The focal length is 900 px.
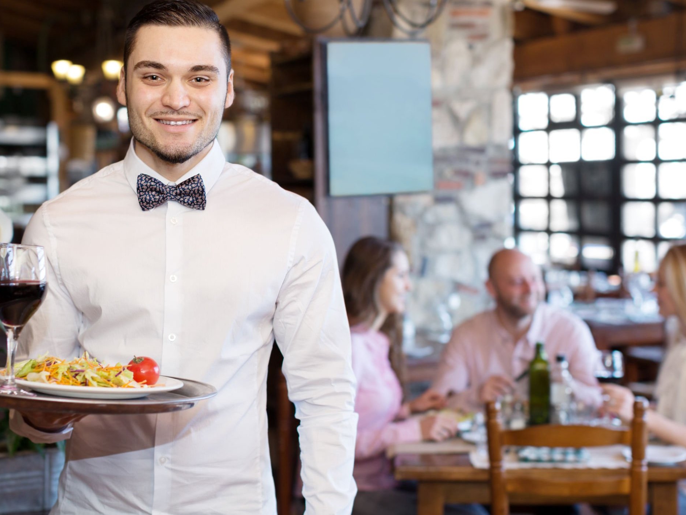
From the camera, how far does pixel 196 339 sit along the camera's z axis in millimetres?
1567

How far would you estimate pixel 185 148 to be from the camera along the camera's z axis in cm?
155

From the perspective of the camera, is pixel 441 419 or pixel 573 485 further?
pixel 441 419

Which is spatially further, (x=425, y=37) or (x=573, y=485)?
(x=425, y=37)

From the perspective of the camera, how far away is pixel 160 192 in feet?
5.19

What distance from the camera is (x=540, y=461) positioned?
260 cm

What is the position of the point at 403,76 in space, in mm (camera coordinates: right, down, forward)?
(240, -718, 3593)

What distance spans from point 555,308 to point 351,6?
1.45 meters

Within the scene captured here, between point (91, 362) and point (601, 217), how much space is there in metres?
8.91

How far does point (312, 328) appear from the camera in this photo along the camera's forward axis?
158 cm

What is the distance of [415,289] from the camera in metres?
4.60

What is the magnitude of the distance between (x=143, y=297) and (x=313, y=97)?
2556mm

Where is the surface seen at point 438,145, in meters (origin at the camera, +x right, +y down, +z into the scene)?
(0.48, -0.57, 4.58)

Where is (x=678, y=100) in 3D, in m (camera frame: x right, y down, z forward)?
(3.17, -1.48, 8.57)

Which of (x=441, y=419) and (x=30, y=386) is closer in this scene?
(x=30, y=386)

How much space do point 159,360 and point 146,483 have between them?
0.23 metres

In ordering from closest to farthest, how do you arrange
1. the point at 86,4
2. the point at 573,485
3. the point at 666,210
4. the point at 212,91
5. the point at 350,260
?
the point at 212,91, the point at 573,485, the point at 350,260, the point at 666,210, the point at 86,4

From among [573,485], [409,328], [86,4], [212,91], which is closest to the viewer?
[212,91]

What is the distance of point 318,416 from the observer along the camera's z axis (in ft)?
5.16

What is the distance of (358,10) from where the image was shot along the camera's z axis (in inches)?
158

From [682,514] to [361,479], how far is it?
3.34 ft

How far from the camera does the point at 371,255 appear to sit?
333 cm

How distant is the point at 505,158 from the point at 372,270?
1.68 metres
